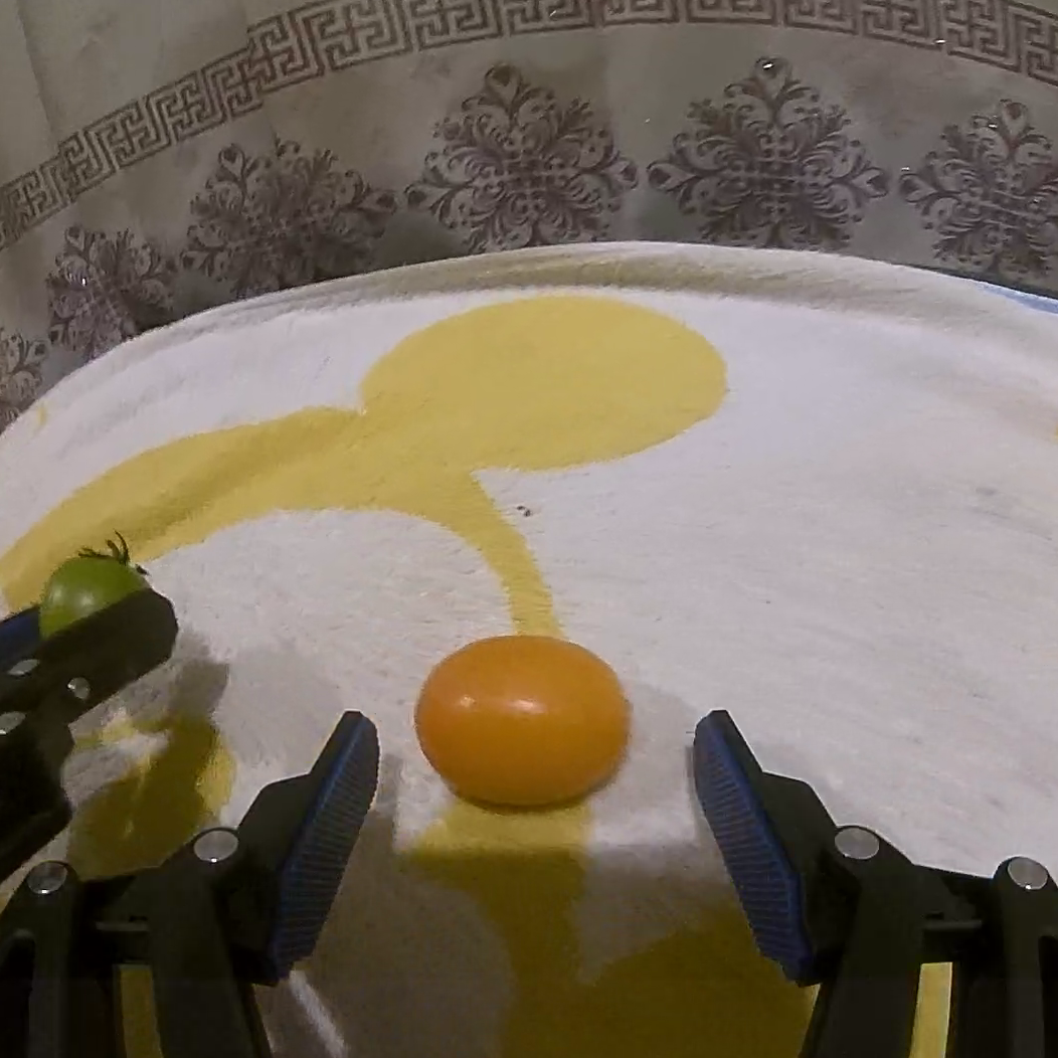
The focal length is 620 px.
Suppose the green tomato at pixel <86, 582> is to be moved into the orange fruit at pixel <517, 718>'s column of the photo. Is the needed shift toward the left?
no
If I tell someone standing where the camera is to look left of the green tomato at pixel <86, 582> to find the orange fruit at pixel <517, 718>, is that correct advice?
no
